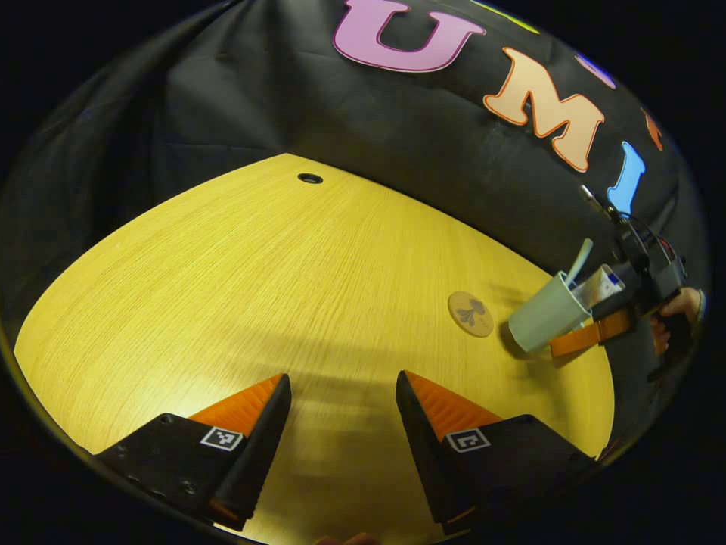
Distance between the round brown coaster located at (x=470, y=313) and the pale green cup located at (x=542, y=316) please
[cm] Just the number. 10.3
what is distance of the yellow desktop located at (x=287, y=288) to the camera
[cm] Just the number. 22.0
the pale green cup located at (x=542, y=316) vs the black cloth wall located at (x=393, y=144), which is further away black cloth wall
